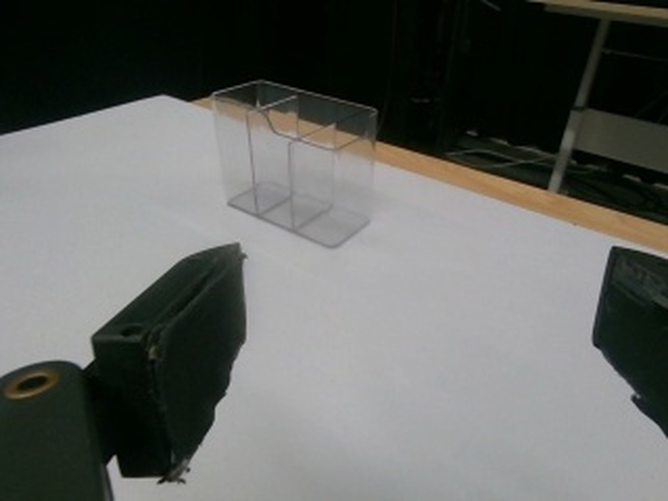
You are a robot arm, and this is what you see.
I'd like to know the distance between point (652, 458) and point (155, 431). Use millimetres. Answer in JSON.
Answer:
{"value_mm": 255}
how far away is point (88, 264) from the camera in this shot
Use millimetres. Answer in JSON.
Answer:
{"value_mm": 356}
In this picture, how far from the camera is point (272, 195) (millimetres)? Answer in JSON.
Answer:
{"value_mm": 383}
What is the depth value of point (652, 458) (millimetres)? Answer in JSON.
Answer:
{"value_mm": 218}
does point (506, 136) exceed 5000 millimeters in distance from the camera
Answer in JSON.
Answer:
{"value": false}
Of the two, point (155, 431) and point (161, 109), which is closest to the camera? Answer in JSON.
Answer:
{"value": "point (155, 431)"}
